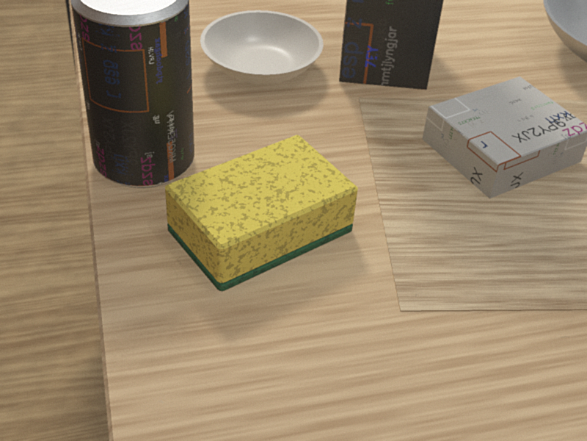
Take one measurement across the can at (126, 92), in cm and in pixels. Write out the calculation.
Real span: about 6.3 cm
Endpoints: (84, 94), (192, 91)
Span in the image = sqrt((192 - 84)^2 + (94 - 91)^2) = 108 px
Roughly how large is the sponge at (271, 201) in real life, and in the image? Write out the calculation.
Real span: about 10.4 cm
Endpoints: (179, 245), (339, 170)
Span in the image = sqrt((339 - 179)^2 + (245 - 170)^2) = 177 px
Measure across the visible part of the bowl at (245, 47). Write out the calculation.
Real span: about 8.9 cm
Endpoints: (202, 47), (322, 47)
Span in the image = 322 - 202 = 120 px
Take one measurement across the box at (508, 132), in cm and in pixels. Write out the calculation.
Real span: about 8.9 cm
Endpoints: (444, 158), (565, 109)
Span in the image = sqrt((565 - 444)^2 + (158 - 109)^2) = 131 px
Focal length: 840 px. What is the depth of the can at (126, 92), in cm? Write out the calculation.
Depth = focal length * real span / span in the image = 840 * 6.3 / 108 = 49.0 cm
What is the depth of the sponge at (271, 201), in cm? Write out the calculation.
Depth = focal length * real span / span in the image = 840 * 10.4 / 177 = 49.4 cm
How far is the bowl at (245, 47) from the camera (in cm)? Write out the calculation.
Depth = focal length * real span / span in the image = 840 * 8.9 / 120 = 62.3 cm
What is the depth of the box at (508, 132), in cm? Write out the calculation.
Depth = focal length * real span / span in the image = 840 * 8.9 / 131 = 57.1 cm
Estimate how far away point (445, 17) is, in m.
0.72
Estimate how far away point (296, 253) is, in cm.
49.2
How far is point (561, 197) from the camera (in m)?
0.55
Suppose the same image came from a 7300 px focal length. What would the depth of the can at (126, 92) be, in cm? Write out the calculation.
Depth = focal length * real span / span in the image = 7300 * 6.3 / 108 = 425.8 cm
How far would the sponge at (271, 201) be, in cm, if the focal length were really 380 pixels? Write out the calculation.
Depth = focal length * real span / span in the image = 380 * 10.4 / 177 = 22.3 cm
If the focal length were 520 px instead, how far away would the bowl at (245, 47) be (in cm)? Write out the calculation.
Depth = focal length * real span / span in the image = 520 * 8.9 / 120 = 38.6 cm
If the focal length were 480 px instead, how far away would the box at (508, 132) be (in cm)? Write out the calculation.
Depth = focal length * real span / span in the image = 480 * 8.9 / 131 = 32.6 cm
